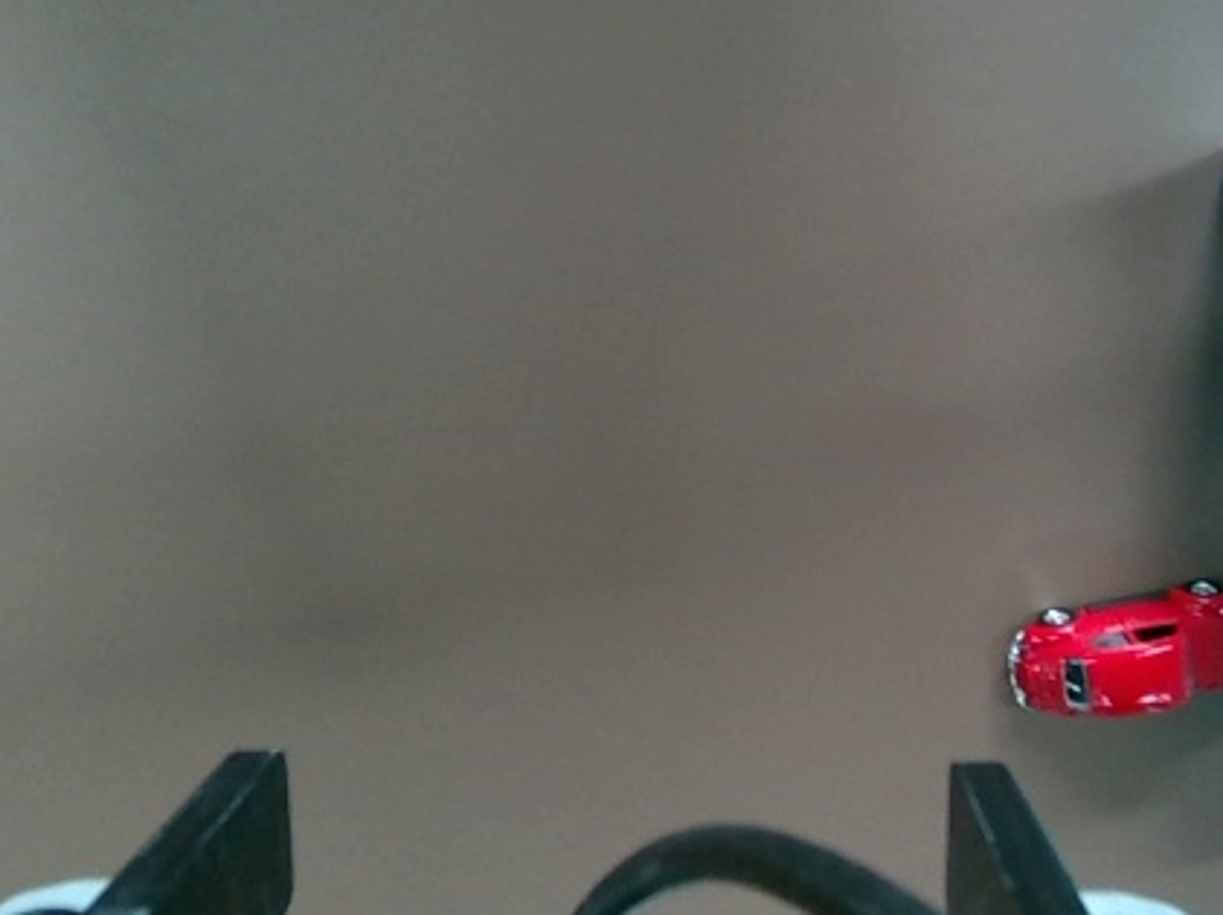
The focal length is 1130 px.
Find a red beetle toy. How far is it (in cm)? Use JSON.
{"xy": [1143, 652], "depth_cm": 38.8}
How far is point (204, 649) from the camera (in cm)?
40.3
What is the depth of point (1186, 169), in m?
0.39
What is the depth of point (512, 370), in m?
0.39
